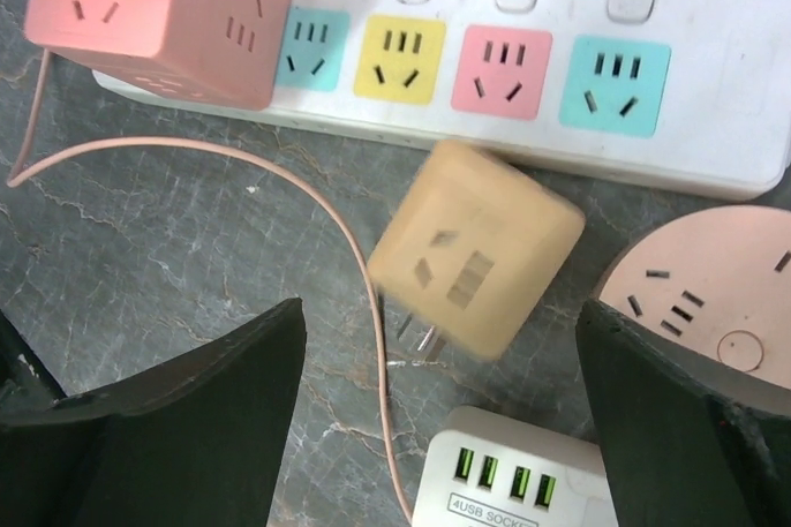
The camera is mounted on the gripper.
- If the photo is trimmed a little at a time from the top, which of the pink cube-shaped plastic plug adapter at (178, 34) or the white power strip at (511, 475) gets cut off first?
- The pink cube-shaped plastic plug adapter
- Would the pink cube-shaped plastic plug adapter appear on the left or right if this photo were shown unmirrored?
- Left
- From which side of the photo should a sideways-moving cover start so that the pink cube-shaped plastic plug adapter stays visible longer than the white power strip, right or left?
- Right
